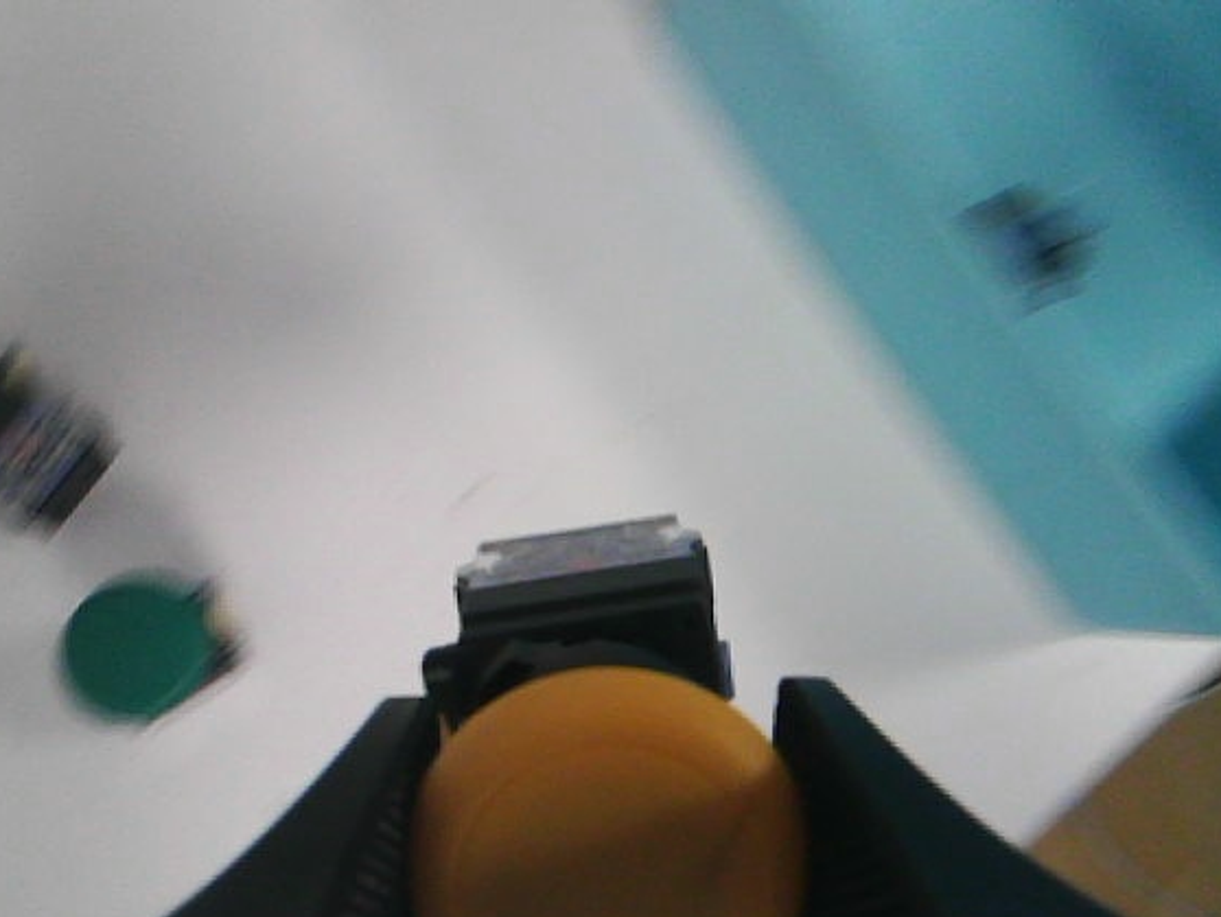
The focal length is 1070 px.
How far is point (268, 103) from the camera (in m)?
0.406
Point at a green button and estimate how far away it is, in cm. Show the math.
Pixel: (143, 651)
Endpoints: (112, 582), (165, 710)
Size in the image = sqrt((165 - 112)^2 + (710 - 582)^2) = 139 px
Actual size ≈ 3.7 cm
Distance from the camera = focal length * actual size / size in the image = 1070 * 3.7 / 139 = 28.5 cm
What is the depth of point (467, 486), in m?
0.397
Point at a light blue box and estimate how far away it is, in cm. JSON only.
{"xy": [1071, 202], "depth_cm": 46.0}
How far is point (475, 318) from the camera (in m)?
0.408
